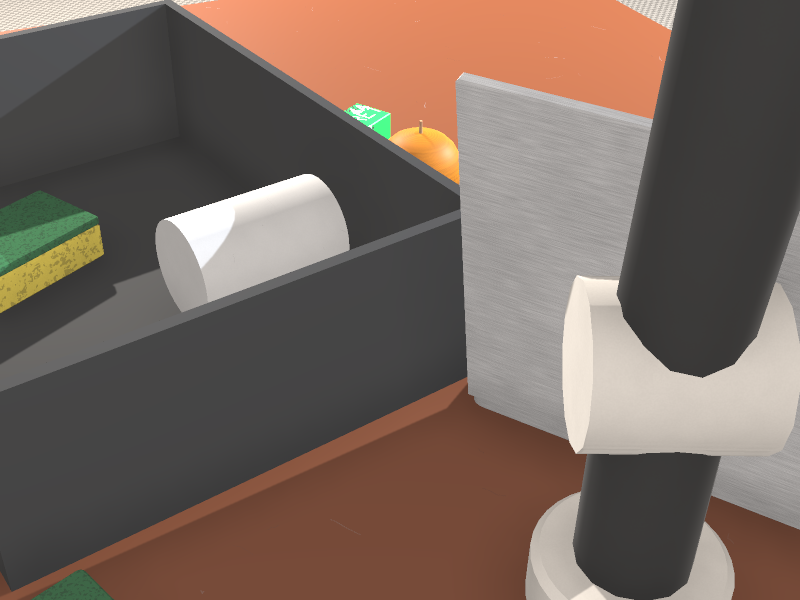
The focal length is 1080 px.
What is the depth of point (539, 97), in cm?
48.4
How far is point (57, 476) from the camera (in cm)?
51.7
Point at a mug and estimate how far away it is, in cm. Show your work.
Location: (249, 239)
Edge pixels: (161, 269), (338, 204)
Size in the image = √((338 - 161)² + (269 - 204)²) = 189 px
Real size ≈ 12.1 cm
Depth = focal length · real size / size in the image = 1080 · 12.1 / 189 = 69.1 cm
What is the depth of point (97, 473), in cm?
53.1
